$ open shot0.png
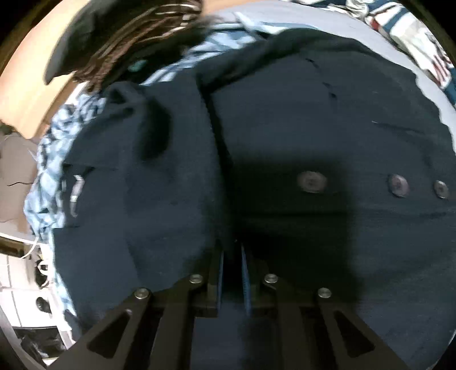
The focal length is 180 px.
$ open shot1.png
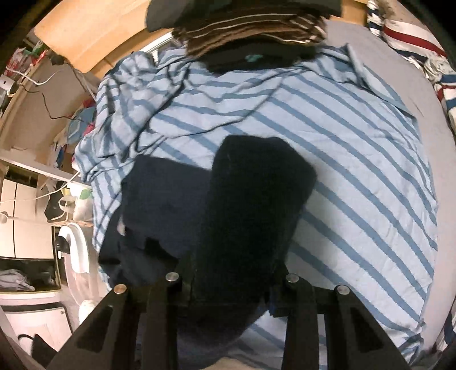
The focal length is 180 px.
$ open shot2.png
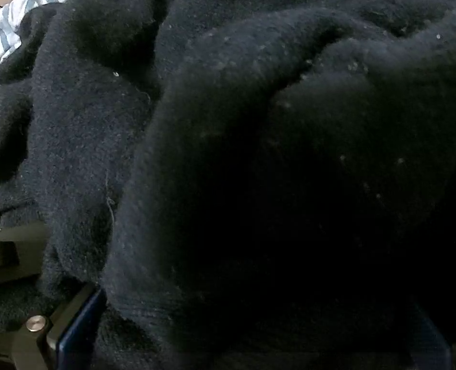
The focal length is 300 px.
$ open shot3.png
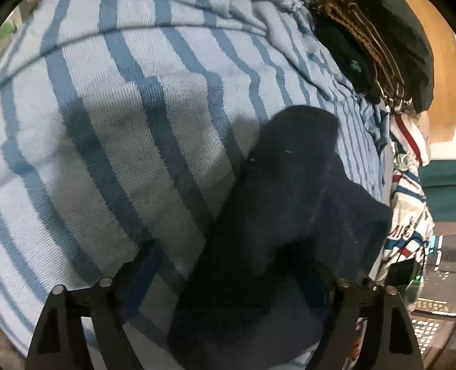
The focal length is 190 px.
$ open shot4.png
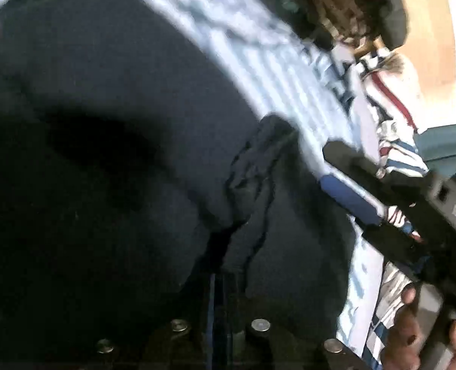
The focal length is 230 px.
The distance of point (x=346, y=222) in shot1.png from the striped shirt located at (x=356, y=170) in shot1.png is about 0.071 m.
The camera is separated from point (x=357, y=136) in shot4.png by 0.455 m.
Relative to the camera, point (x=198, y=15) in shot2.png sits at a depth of 0.098 m.
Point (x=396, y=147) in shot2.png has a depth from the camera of 0.064 m.
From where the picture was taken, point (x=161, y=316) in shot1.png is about 0.052 m away.
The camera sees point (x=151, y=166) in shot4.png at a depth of 0.133 m.
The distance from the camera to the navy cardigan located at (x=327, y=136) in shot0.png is 0.128 m.
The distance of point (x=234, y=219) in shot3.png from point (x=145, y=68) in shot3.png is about 0.110 m.
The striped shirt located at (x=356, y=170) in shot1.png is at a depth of 0.186 m.
